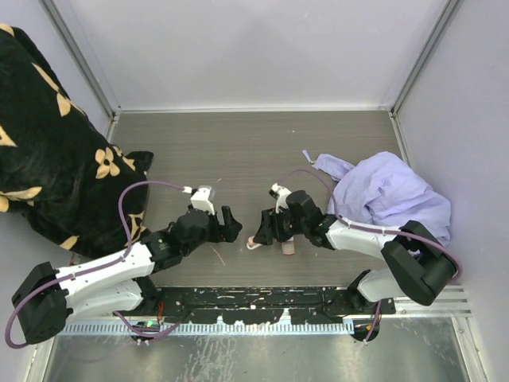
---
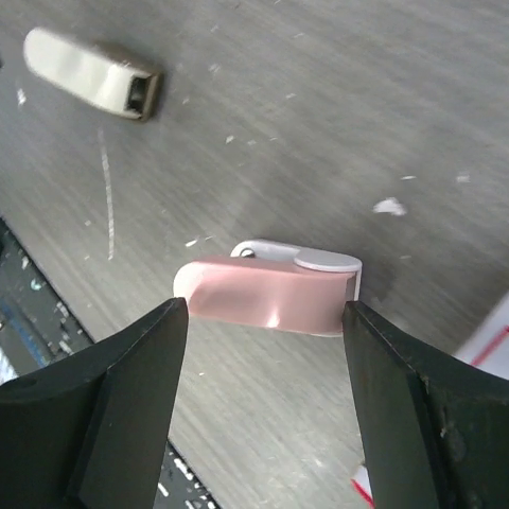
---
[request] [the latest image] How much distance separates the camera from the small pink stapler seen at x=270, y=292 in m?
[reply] It's 0.147 meters away.
